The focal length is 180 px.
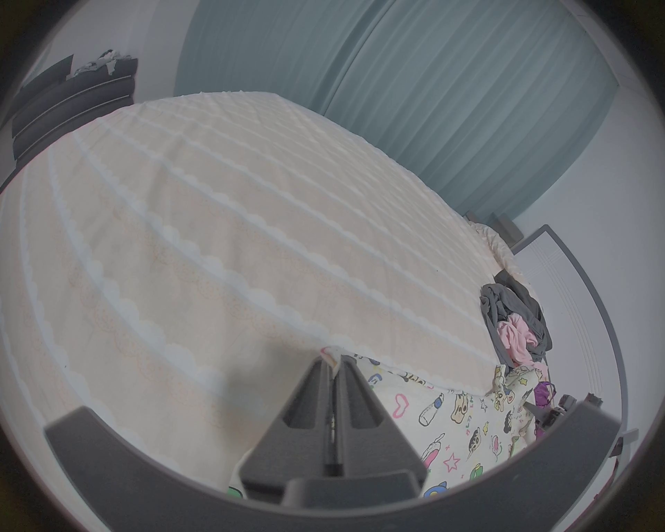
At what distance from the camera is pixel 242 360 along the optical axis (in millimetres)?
118

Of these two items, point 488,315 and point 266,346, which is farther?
point 488,315

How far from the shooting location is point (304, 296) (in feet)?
0.57

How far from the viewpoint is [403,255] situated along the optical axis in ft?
1.01

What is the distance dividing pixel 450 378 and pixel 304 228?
0.29 m

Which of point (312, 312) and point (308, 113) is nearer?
point (312, 312)

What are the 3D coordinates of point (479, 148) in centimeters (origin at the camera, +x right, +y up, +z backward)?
(102.5, 81.7, -88.4)

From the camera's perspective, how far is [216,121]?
1.004 feet

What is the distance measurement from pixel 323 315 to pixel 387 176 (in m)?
0.58

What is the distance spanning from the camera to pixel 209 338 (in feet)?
0.38

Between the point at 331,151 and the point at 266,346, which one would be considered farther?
the point at 331,151

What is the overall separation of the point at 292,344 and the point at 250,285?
65mm

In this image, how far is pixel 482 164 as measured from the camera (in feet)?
3.11

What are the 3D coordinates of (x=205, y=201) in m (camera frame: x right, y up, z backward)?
(-0.149, 0.076, -0.179)

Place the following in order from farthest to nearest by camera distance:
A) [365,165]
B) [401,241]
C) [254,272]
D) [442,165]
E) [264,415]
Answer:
[442,165] > [365,165] > [401,241] > [254,272] > [264,415]

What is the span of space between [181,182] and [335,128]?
2.505ft

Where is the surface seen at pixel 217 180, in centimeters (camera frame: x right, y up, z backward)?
(-15.6, 11.5, -20.6)

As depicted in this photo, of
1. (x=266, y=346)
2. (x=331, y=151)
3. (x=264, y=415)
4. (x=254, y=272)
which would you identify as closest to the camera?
(x=264, y=415)

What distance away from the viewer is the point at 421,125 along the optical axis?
92.2 centimetres

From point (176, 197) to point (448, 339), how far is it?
42.2cm

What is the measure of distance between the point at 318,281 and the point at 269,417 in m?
0.13

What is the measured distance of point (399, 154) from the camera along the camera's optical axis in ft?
3.60

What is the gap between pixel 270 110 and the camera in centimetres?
50.5
